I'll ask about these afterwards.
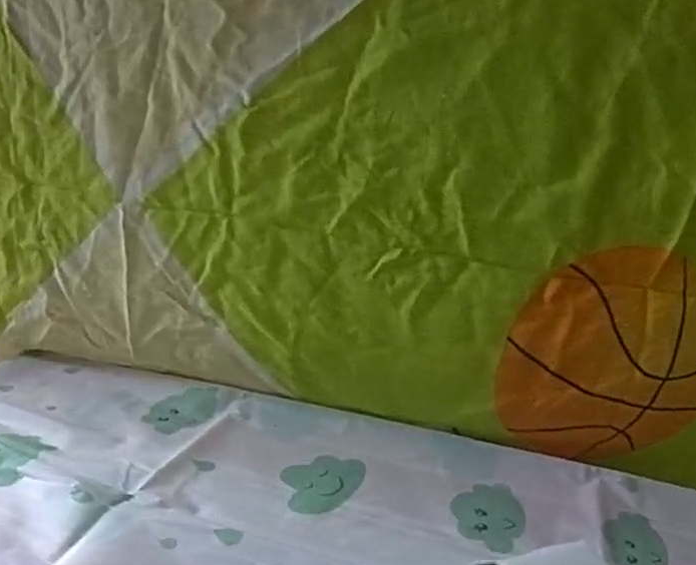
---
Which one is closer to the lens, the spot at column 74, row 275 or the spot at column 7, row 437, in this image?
The spot at column 7, row 437
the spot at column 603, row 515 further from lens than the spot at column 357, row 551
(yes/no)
Yes
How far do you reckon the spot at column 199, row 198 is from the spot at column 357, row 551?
229 millimeters
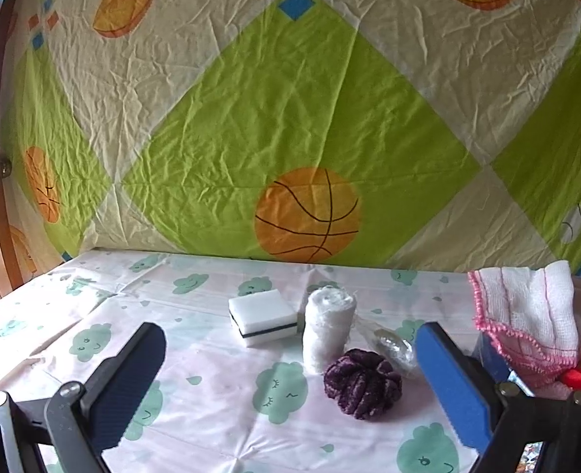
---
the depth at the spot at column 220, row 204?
424 millimeters
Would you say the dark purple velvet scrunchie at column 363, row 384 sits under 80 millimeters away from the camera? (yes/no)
No
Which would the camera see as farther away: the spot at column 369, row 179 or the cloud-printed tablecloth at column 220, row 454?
The spot at column 369, row 179
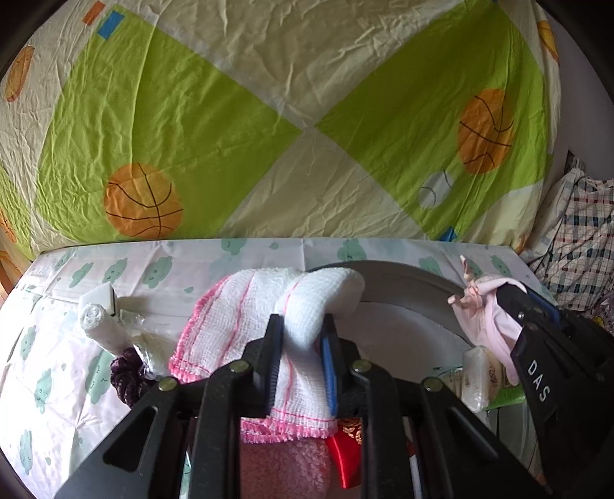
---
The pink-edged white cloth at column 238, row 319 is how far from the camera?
122 millimeters
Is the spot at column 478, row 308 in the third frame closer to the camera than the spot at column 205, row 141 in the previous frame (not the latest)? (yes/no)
Yes
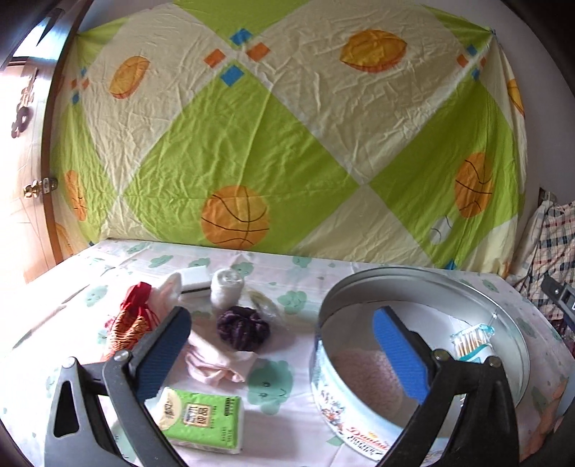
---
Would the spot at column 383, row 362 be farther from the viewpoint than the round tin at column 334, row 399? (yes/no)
Yes
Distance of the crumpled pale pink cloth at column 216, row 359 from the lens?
185 millimeters
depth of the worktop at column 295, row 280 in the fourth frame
392 millimeters
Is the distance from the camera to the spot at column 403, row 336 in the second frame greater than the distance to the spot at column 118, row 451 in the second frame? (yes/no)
Yes
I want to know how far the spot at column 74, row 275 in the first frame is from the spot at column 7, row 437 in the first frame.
132 millimeters
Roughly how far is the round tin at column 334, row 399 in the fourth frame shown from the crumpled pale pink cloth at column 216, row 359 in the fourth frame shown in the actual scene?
115 millimeters
